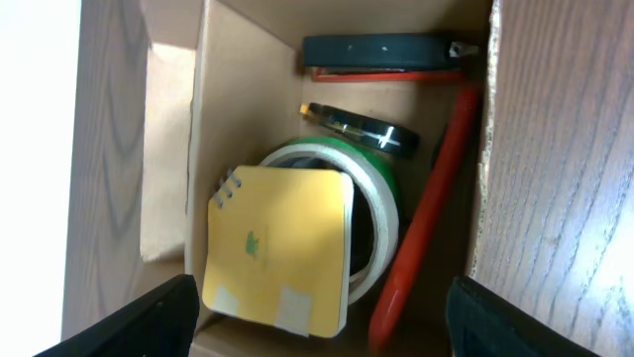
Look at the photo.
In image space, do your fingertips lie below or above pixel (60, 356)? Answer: Above.
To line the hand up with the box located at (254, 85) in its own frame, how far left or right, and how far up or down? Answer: Left 4.1 cm / up 3.5 cm.
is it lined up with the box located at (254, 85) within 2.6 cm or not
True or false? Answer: False.
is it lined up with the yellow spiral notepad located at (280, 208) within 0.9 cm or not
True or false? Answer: False.
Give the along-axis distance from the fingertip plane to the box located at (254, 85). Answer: 14.0 cm.
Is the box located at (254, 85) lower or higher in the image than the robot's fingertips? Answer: Higher.
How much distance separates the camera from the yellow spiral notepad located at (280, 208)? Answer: 15.8 cm.
